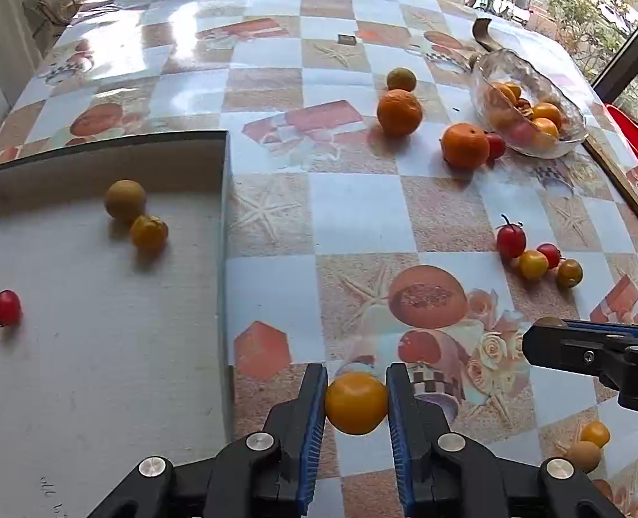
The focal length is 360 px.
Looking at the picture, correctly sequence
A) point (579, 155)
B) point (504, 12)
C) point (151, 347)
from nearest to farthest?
point (151, 347) → point (579, 155) → point (504, 12)

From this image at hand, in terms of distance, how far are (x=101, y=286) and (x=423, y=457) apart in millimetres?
196

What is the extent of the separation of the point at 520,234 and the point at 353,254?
0.119m

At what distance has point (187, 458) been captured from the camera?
5.97 inches

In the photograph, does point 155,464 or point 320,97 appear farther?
point 320,97

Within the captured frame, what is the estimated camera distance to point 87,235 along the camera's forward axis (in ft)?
0.649

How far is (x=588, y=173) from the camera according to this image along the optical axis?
29.7 cm

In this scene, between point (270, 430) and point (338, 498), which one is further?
point (338, 498)

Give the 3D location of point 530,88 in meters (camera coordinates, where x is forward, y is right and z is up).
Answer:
(0.307, 0.225, 0.194)

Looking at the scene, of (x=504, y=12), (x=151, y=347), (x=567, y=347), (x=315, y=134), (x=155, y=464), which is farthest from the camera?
(x=504, y=12)

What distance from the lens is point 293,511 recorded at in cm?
6.0

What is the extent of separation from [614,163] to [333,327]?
1.278 feet

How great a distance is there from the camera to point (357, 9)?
0.369 meters

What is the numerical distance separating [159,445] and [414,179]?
0.782 feet

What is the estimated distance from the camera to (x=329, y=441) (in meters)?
0.168

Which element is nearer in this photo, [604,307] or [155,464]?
[155,464]

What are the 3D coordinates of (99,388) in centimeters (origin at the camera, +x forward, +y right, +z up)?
(15.9, -12.3, -6.8)

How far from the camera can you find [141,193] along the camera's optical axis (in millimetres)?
197

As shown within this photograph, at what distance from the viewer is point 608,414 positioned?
7.24 inches

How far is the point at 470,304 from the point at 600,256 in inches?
6.46

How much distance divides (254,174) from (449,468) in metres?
0.213

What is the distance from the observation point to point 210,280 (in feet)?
0.645

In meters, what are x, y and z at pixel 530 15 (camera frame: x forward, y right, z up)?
(2.151, 1.750, 2.199)
